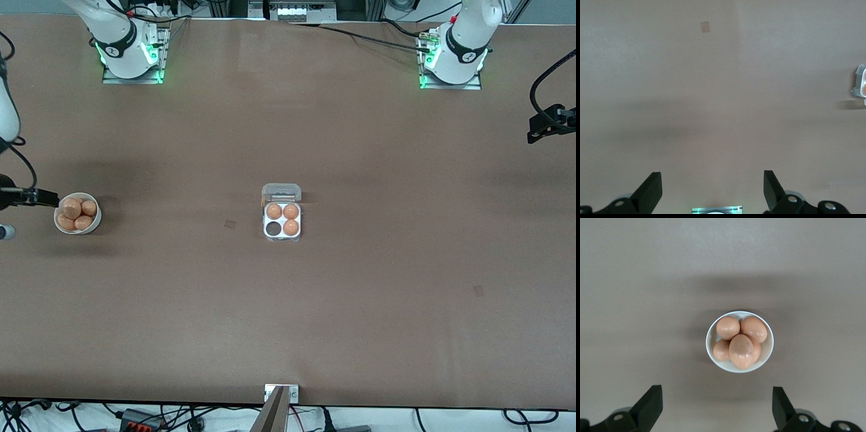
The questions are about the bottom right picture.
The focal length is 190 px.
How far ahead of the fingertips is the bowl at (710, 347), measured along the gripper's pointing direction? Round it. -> 0.18 m from the fingertips.
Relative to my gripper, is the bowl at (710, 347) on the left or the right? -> Left, judging by the image.
